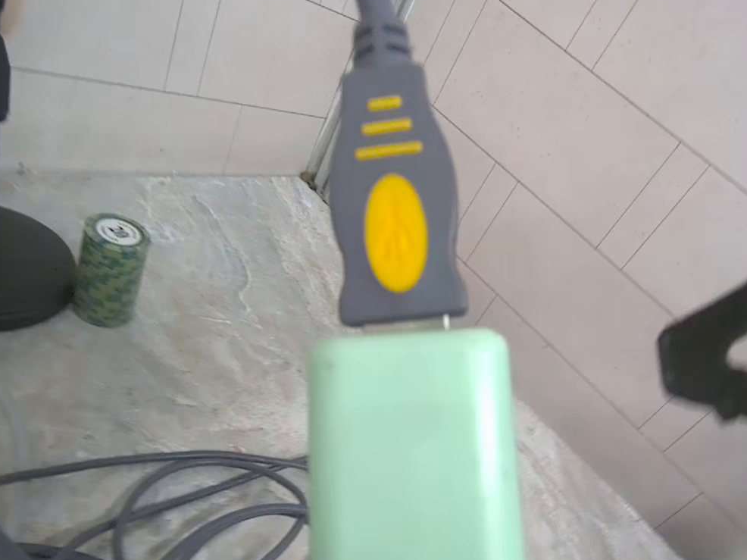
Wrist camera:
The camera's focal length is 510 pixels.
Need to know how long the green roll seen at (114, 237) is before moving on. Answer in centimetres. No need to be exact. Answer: 7 centimetres
